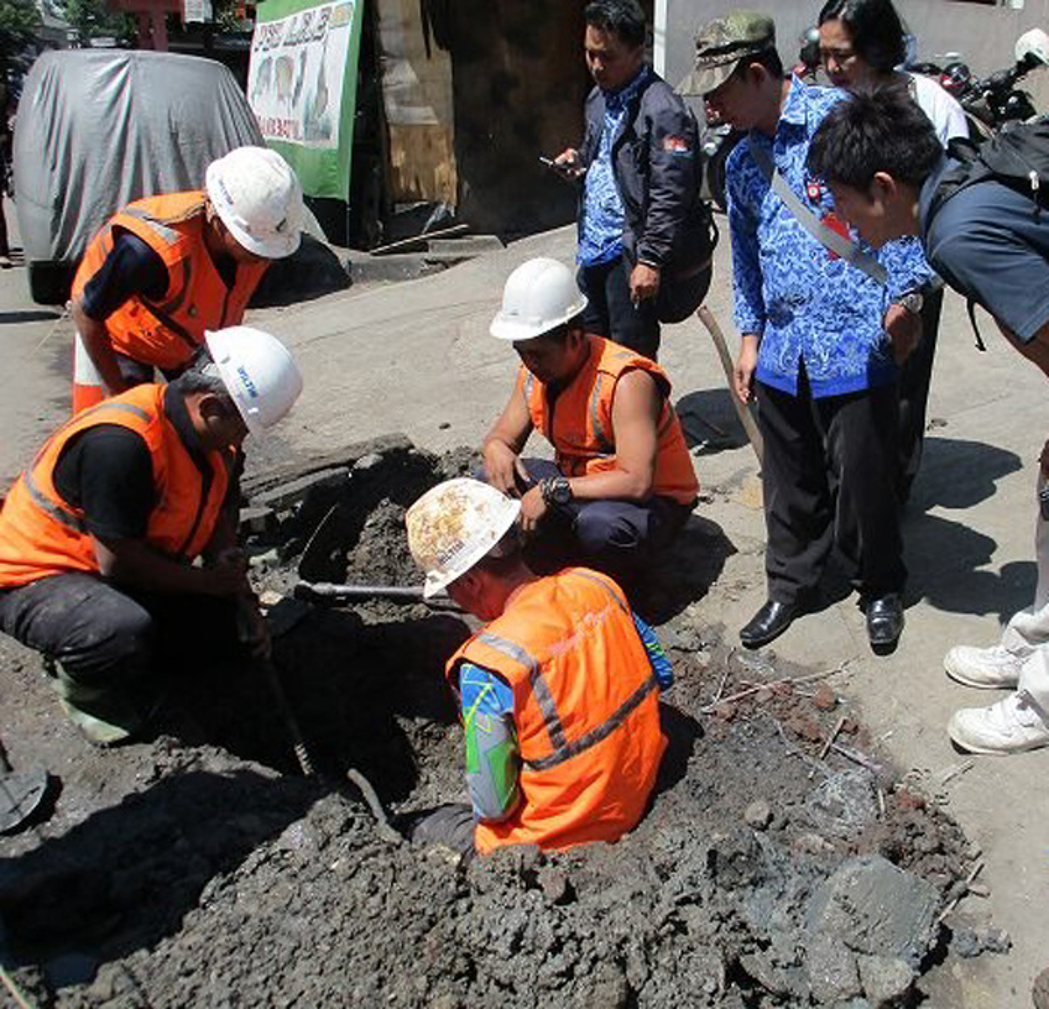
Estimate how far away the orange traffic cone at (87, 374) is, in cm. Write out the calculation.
Endpoints: (75, 334), (75, 415)
Actual size ≈ 32.8 cm
Apparent size = 415 − 334 = 81 px
Focal length ≈ 1000 px
Distance from the camera = focal length × actual size / apparent size = 1000 × 32.8 / 81 = 404.9 cm
